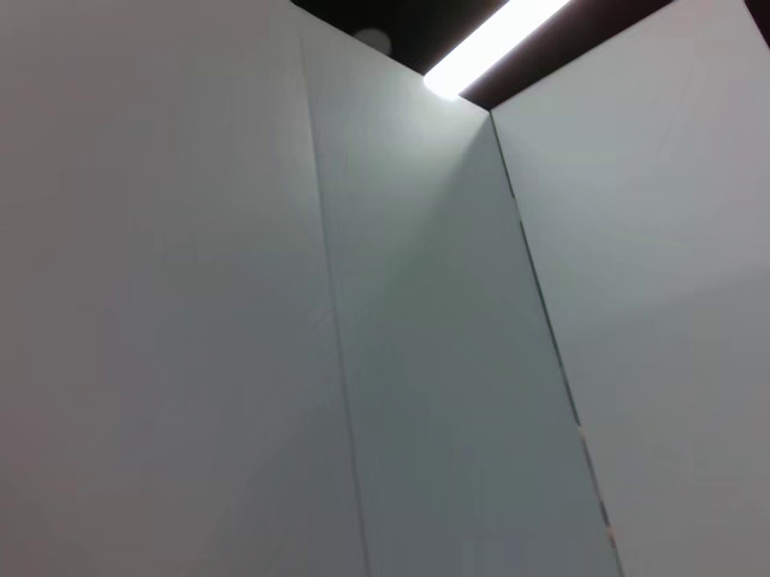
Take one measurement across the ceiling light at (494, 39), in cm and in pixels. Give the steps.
Real size ≈ 17.4 cm
Endpoints: (481, 24), (506, 53)
Apparent size = √((506 − 481)² + (53 − 24)²) = 38 px
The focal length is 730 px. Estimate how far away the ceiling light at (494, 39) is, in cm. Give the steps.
Distance = focal length × real size ÷ apparent size = 730 × 17.4 ÷ 38 = 334.3 cm
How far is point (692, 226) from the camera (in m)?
1.073
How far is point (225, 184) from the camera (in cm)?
71.9
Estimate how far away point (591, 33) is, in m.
3.563
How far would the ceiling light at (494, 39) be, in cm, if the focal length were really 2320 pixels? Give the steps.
Distance = focal length × real size ÷ apparent size = 2320 × 17.4 ÷ 38 = 1062.3 cm
